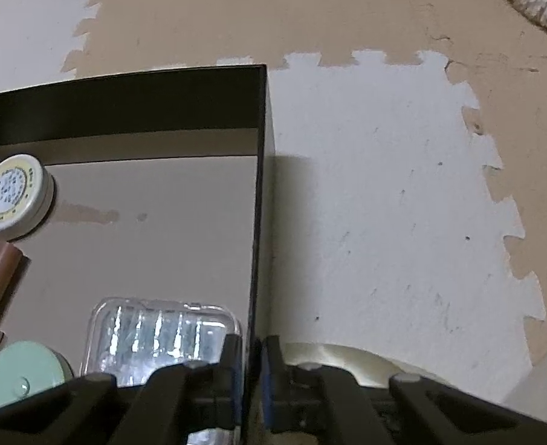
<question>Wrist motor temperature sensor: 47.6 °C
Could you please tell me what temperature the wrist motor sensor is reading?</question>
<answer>47.6 °C</answer>
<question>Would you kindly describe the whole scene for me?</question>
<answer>An open box with dark edges and a greyish interior sits on a floor of interlocking white and tan mats. Inside it are a few small items, including a round white object with a patterned top, a pale green round object and a clear ridged one. The black fingers of a gripper reach in along the bottom edge of the photo.</answer>
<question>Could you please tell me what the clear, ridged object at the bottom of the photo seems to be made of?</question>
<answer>It seems to be made of clear, shiny plastic.</answer>
<question>Compute the depth of point 388,299 in camera coordinates. Say it as you would aloud.</question>
<answer>Twenty-two centimetres.</answer>
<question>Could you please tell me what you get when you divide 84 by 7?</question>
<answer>Dividing 84 by 7 gives 12.</answer>
<question>Give me the depth of the black box seen at 125,99. Say it as you would aloud.</question>
<answer>Twenty-two centimetres.</answer>
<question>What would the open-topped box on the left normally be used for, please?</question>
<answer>Holding or storing things</answer>
